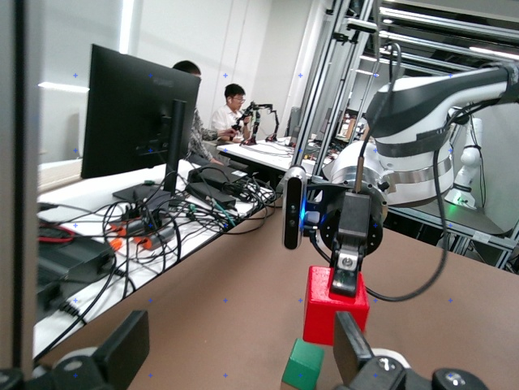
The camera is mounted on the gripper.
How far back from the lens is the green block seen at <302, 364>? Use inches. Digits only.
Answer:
18.4
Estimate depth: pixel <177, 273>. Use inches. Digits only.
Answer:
27.1
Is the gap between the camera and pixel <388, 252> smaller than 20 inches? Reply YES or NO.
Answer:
NO.
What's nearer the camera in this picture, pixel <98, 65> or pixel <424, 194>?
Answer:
pixel <424, 194>
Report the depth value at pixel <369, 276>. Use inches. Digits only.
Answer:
35.2
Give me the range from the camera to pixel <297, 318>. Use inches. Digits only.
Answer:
25.3
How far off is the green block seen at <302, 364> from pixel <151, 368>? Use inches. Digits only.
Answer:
8.7
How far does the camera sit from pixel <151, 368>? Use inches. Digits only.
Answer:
17.9
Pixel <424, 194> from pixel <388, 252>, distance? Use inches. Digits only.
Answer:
27.5
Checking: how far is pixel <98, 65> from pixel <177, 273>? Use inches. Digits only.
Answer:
20.2
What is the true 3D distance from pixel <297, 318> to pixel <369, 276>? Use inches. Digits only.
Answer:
13.6
